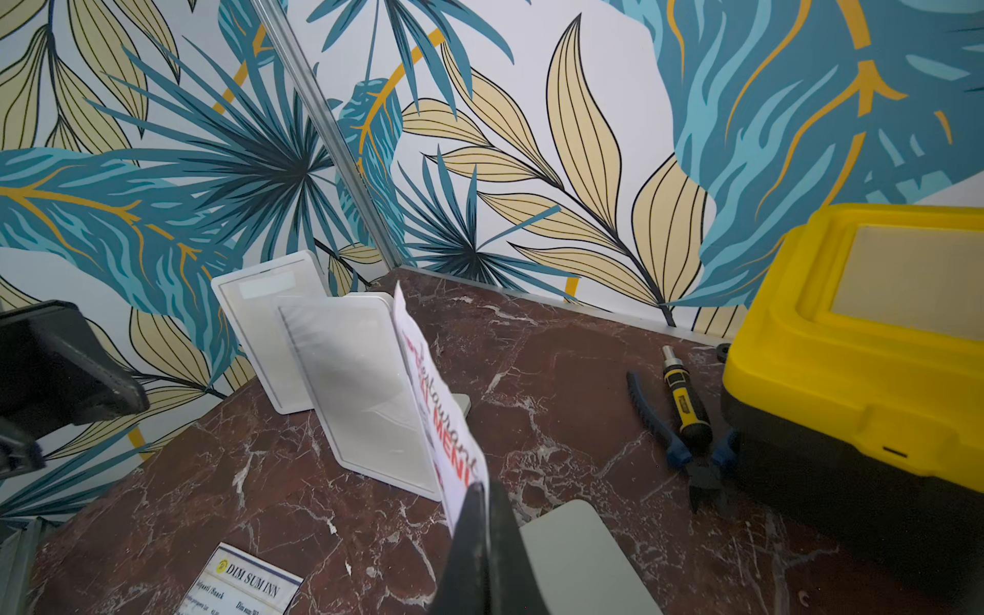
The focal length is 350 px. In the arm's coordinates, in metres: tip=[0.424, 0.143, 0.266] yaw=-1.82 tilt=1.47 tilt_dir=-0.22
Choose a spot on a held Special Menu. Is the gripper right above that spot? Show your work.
Held Special Menu: at (442, 425)
Where the gripper would land: (485, 500)
Offset right in the picture ~ -0.012 m
Offset up in the picture ~ 0.018 m
Picture right, in the arm's axes = (cos(yaw), sin(yaw)) = (cos(-1.82), sin(-1.82)) = (-0.247, -0.969)
Picture up, in the arm's axes = (-sin(yaw), cos(yaw)) = (0.969, -0.247)
Move = offset right * picture right + offset up * picture up = -0.012 * (-0.247, -0.969) + 0.018 * (0.969, -0.247) = (0.020, 0.007) m
Target = tip + move = (0.424, 0.143) + (0.020, 0.007) = (0.444, 0.150) m
Distance to move = sqrt(0.020**2 + 0.007**2) = 0.021 m
Lined up (within 0.02 m)? 0.021 >= 0.02, so no
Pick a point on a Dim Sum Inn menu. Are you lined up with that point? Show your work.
Dim Sum Inn menu: at (249, 581)
Where the gripper would land: (485, 500)
Offset right in the picture ~ -0.330 m
Offset up in the picture ~ 0.105 m, after correcting for the viewing angle (in raw pixels, the point is below the landing spot)
Picture right, in the arm's axes = (cos(yaw), sin(yaw)) = (cos(-1.82), sin(-1.82)) = (-0.247, -0.969)
Picture up, in the arm's axes = (-sin(yaw), cos(yaw)) = (0.969, -0.247)
Move = offset right * picture right + offset up * picture up = -0.330 * (-0.247, -0.969) + 0.105 * (0.969, -0.247) = (0.183, 0.294) m
Target = tip + move = (0.424, 0.143) + (0.183, 0.294) = (0.607, 0.437) m
Distance to move = sqrt(0.183**2 + 0.294**2) = 0.346 m
Lined up (within 0.02 m)? 0.346 >= 0.02, so no
